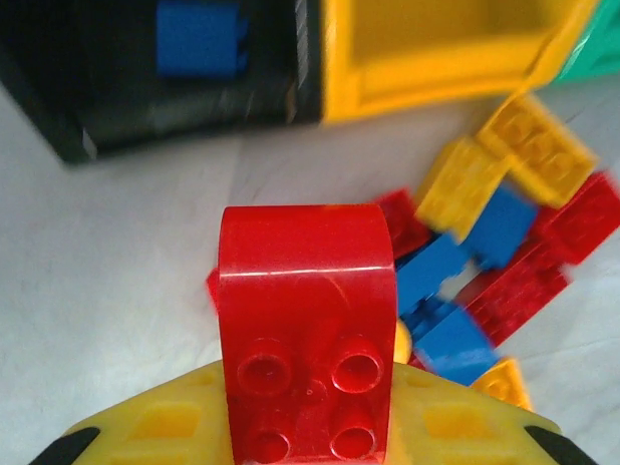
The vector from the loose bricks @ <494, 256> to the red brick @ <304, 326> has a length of 18.5 cm.
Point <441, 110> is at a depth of 22.7 cm.
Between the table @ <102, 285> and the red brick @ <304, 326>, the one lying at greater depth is the table.
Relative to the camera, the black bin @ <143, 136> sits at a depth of 17.5 cm.
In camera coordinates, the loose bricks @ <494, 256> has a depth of 22.0 cm.
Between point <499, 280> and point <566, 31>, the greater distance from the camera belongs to point <499, 280>.
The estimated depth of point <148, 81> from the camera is 20.2 cm.
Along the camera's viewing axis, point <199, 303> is 21.6 cm out.
